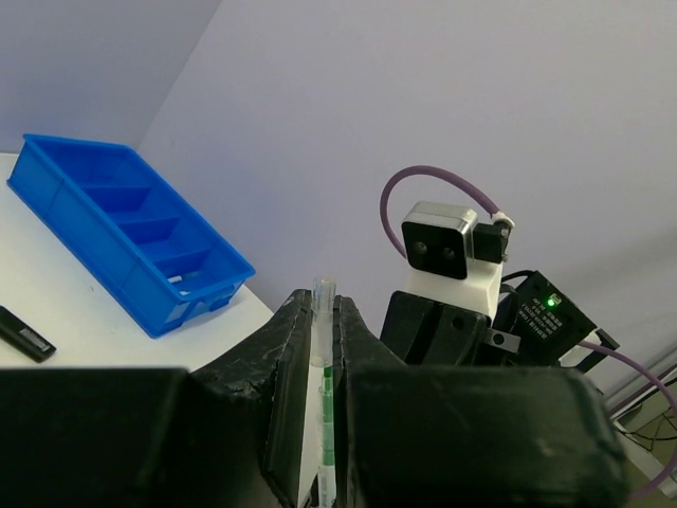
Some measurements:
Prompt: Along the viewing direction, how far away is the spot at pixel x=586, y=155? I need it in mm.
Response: 657 millimetres

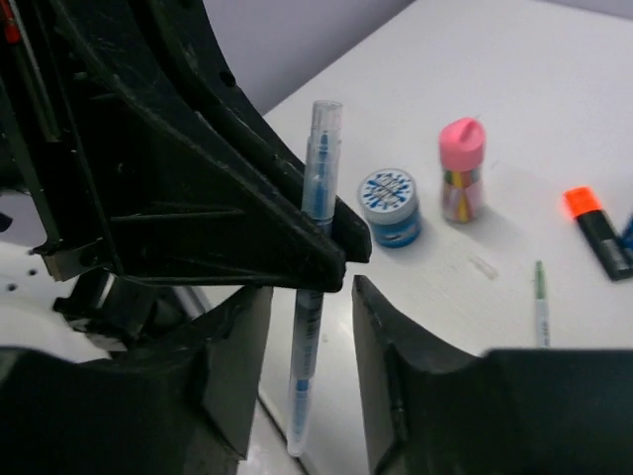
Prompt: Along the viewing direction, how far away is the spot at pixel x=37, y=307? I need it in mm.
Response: 342 millimetres

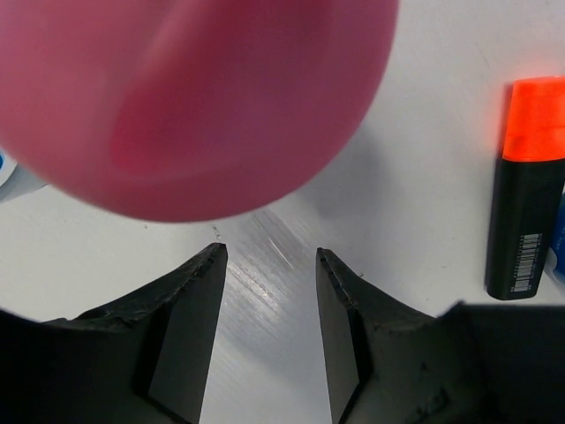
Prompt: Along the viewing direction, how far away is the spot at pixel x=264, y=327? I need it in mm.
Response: 189 millimetres

